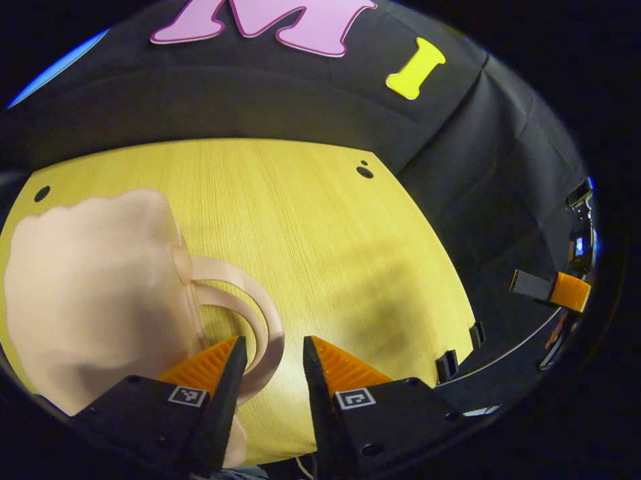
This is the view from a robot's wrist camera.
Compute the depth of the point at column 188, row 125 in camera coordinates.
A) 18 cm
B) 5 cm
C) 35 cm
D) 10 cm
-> C) 35 cm
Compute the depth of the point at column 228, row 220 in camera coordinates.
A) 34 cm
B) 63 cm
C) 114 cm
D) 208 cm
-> A) 34 cm
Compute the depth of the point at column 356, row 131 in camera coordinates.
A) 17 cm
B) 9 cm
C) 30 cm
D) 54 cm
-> D) 54 cm
